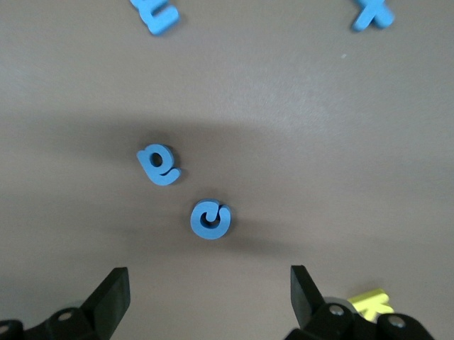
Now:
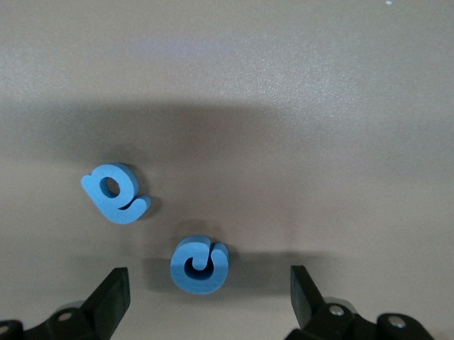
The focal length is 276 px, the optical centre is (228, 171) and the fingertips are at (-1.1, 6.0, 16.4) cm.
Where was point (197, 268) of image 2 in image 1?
[209, 220]
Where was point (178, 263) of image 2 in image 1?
[196, 215]
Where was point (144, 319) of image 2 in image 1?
[163, 257]
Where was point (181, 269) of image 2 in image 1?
[197, 220]
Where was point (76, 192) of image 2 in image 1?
[131, 161]
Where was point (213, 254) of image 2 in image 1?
[221, 211]
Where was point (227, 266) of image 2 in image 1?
[229, 221]
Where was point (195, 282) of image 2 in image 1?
[206, 230]
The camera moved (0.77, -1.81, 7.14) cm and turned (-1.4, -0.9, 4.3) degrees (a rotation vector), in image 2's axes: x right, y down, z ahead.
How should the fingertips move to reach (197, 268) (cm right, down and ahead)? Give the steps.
Same point in image 1: (209, 220)
Lens distortion: small
Without the rotation = (209, 220) rotated by (1.4, 0.9, -4.3) degrees = (217, 214)
Parallax in y = 214 - 268 = -54 px
Pixels from centre = 214 - 171 = 43 px
Depth = (focal length × move down - pixels from centre × move ahead) / parallax = (276 × (-1.81) - 43 × 7.14) / (-54) = (-499.56 - 307.02) / (-54) = -806.58 / (-54) = 14.9 cm
Right of the camera = (x - centre x) × depth / focal length = (197 - 228) × 14.9 / 276 = -1.7 cm
Down from the camera = (y - centre y) × depth / focal length = (268 - 171) × 14.9 / 276 = 5.2 cm
From the fingertips = (right, down, depth) - fingertips = (-1.7, 5.2, 14.9) - (-1.1, 6.0, 16.4) = (-0.6, -0.8, -1.5) cm
If I closed now, would that point be between the fingertips? yes
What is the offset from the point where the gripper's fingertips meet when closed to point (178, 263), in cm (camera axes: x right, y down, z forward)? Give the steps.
Same point in image 1: (196, 215)
Lens distortion: small
Without the rotation = (196, 215) rotated by (1.4, 0.9, -4.3) degrees = (204, 210)
Parallax in y = 210 - 263 = -53 px
Pixels from centre = 210 - 171 = 39 px
Depth = (focal length × move down - pixels from centre × move ahead) / parallax = (276 × (-1.81) - 39 × 7.14) / (-53) = (-499.56 - 278.46) / (-53) = -778.02 / (-53) = 14.7 cm
Right of the camera = (x - centre x) × depth / focal length = (178 - 228) × 14.7 / 276 = -2.7 cm
Down from the camera = (y - centre y) × depth / focal length = (263 - 171) × 14.7 / 276 = 4.9 cm
From the fingertips = (right, down, depth) - fingertips = (-2.7, 4.9, 14.7) - (-1.1, 6.0, 16.4) = (-1.6, -1.1, -1.7) cm
If I closed now, would that point be between the fingertips? maybe
